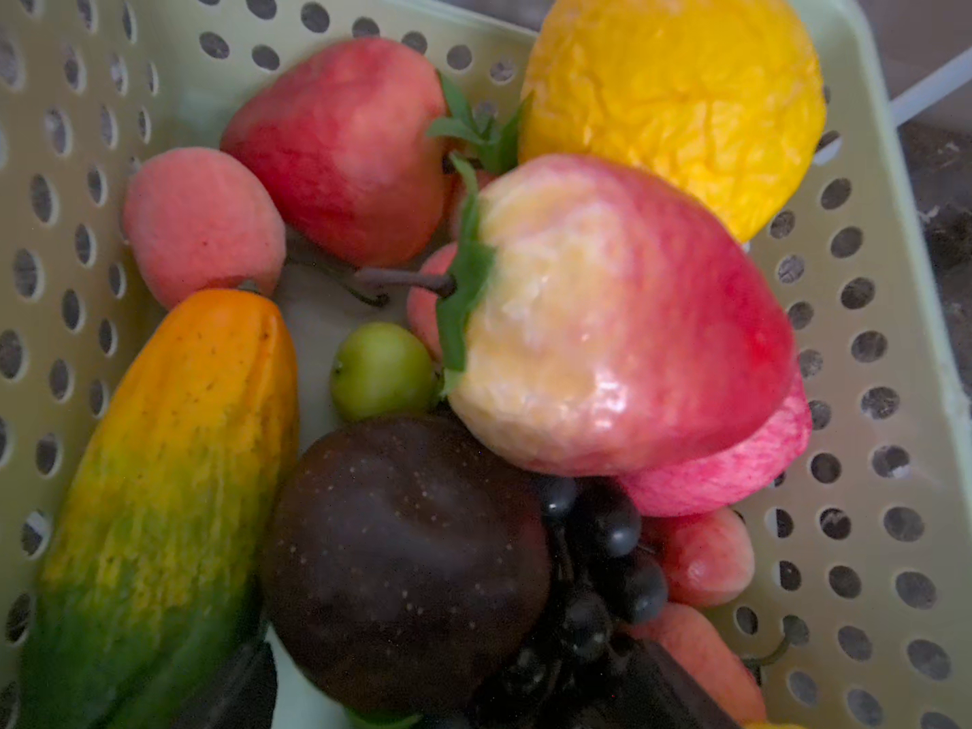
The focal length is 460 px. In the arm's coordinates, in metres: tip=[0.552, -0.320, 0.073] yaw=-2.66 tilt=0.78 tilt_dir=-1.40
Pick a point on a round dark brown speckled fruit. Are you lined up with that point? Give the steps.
Round dark brown speckled fruit: pixel (405, 559)
Spot straight below the gripper: (443, 673)
Offset right in the image: about -0.013 m
Offset up in the image: about 0.023 m
Image right, in the arm's axes = (cos(yaw), sin(yaw)) = (cos(-2.66), sin(-2.66)) = (-0.886, -0.463)
Image up, in the arm's axes = (-sin(yaw), cos(yaw)) = (0.463, -0.886)
Move = offset right * image right + offset up * image up = -0.013 * (-0.886, -0.463) + 0.023 * (0.463, -0.886) = (0.022, -0.014) m
Goal = tip + move = (0.552, -0.320) + (0.022, -0.014) = (0.574, -0.334) m
Distance to move = sqrt(0.022^2 + (-0.014)^2) = 0.026 m
Lined up (within 0.02 m)? 0.026 >= 0.02, so no
